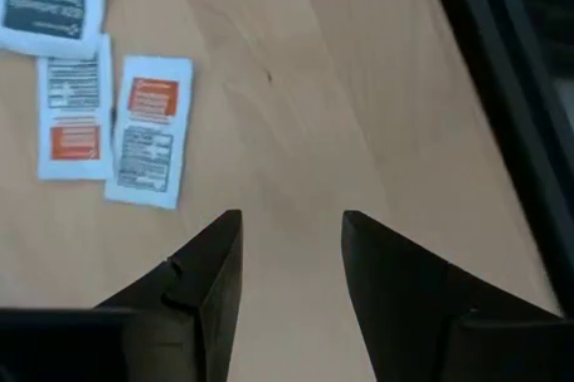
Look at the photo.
Input: To grab the white printed sachet at pixel (156,79), should the operator jog the gripper to the left or right, as seen in the camera image?
[A] left
[B] right
Output: A
Input: If you had to nudge the white printed sachet at pixel (156,79) out of the gripper's reach, which direction, right or left, in the camera frame would you nudge it?
[A] right
[B] left
Output: B
